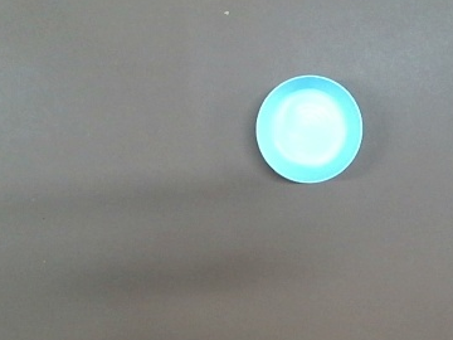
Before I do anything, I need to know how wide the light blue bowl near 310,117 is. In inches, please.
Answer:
Roughly 4.8 inches
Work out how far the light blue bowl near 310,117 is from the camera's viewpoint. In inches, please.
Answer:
Roughly 22.8 inches
